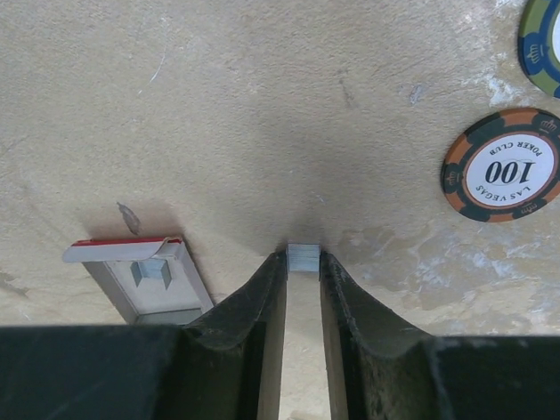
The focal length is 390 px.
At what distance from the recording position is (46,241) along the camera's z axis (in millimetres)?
158

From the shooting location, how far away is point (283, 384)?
0.208 m

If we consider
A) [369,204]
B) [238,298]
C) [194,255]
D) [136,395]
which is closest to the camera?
[136,395]

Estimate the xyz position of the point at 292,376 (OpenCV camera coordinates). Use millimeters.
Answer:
(7, 88, 202)

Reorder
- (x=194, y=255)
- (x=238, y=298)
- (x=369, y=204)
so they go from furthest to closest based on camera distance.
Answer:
(x=194, y=255) > (x=369, y=204) > (x=238, y=298)

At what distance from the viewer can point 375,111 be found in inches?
4.40

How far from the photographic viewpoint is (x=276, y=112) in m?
0.115

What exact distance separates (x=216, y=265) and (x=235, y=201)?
3.4 centimetres

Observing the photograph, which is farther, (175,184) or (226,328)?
(175,184)

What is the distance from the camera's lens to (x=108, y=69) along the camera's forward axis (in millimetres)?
113

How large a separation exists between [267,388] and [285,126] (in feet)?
0.239

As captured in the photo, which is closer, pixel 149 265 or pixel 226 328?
pixel 226 328

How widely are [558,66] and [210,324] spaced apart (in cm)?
10.8

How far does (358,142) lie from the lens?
118 millimetres

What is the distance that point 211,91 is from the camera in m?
0.114

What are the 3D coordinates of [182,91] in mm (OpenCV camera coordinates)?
(-28, -34, 115)

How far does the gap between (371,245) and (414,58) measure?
0.068 meters

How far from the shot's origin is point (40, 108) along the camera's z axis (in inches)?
4.84

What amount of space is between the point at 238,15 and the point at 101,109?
0.170 ft

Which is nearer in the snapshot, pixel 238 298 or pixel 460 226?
pixel 238 298

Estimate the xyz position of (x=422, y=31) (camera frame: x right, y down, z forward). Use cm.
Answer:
(3.7, -4.6, 9.8)

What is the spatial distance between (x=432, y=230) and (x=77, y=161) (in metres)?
0.124

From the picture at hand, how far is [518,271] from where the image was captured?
0.143 metres
